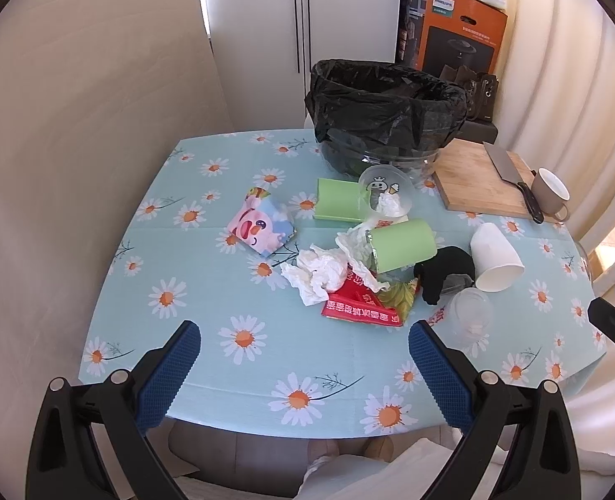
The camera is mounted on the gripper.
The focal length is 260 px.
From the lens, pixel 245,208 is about 37.7cm away.
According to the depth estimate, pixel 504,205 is 40.2cm from the camera.
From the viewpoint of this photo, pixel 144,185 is 48.8cm away.
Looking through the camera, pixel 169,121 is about 55.9cm away.
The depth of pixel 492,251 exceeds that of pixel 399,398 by 5.0cm.
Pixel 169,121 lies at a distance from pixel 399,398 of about 76.9cm.
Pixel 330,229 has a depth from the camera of 38.8cm.
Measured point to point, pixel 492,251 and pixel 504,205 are 19.5cm apart.
